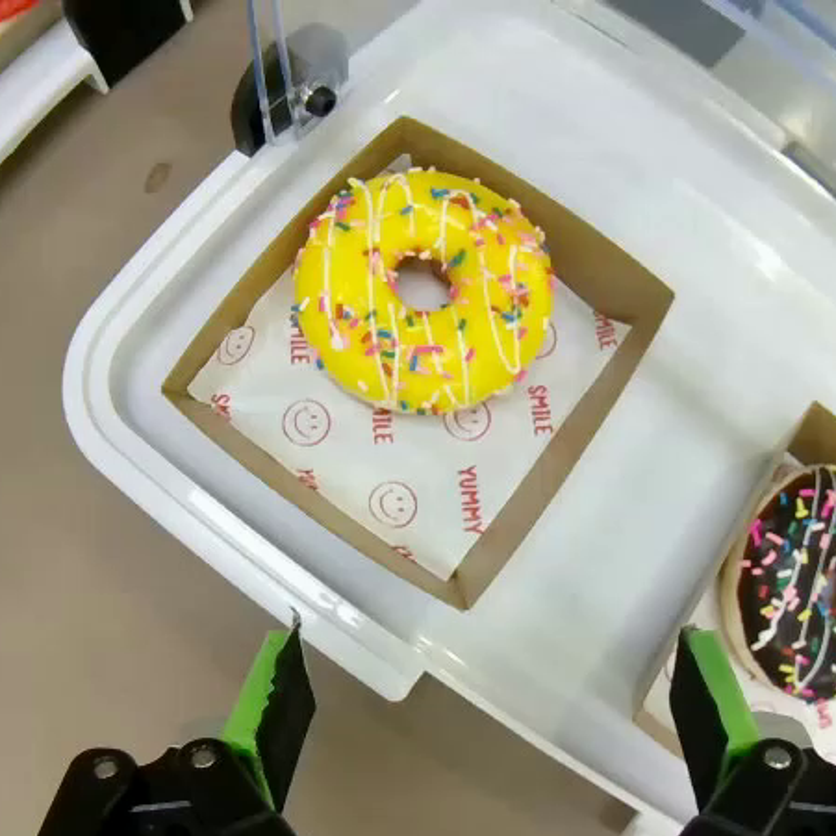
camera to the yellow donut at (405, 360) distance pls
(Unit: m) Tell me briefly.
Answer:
The depth of the yellow donut at (405, 360) is 0.220 m.
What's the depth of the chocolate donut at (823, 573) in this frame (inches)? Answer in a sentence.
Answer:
Seen from the camera, the chocolate donut at (823, 573) lies at a depth of 8.7 in.
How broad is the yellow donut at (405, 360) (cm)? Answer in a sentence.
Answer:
The span of the yellow donut at (405, 360) from edge to edge is 9.0 cm.
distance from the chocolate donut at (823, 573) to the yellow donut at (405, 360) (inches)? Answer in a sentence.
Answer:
The yellow donut at (405, 360) lies at a distance from the chocolate donut at (823, 573) of about 6.6 in.
